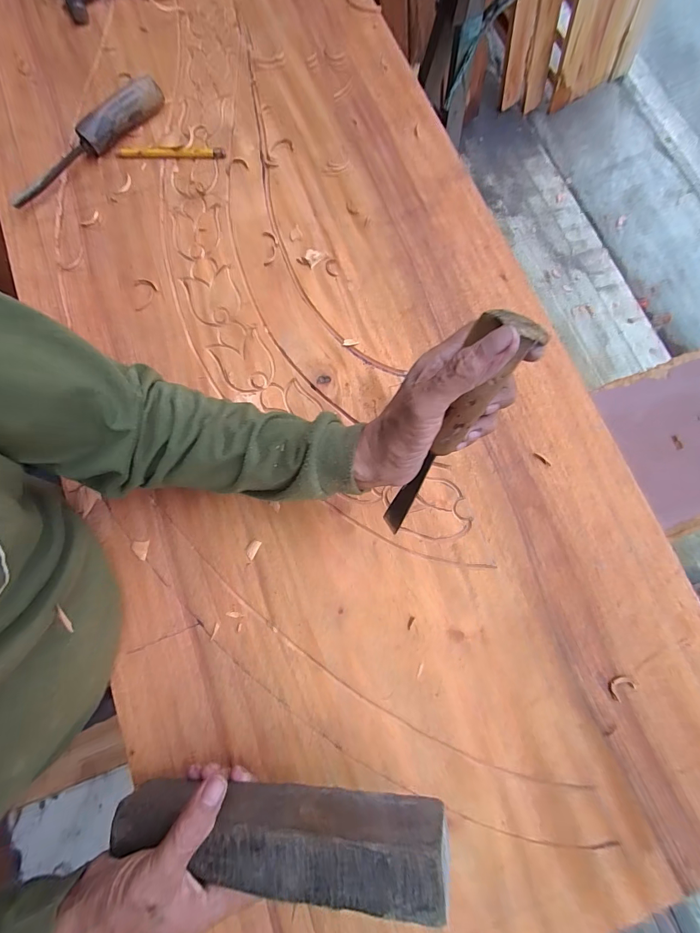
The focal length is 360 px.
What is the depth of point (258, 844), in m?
0.260
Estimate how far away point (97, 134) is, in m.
0.458
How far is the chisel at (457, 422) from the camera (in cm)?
28.6
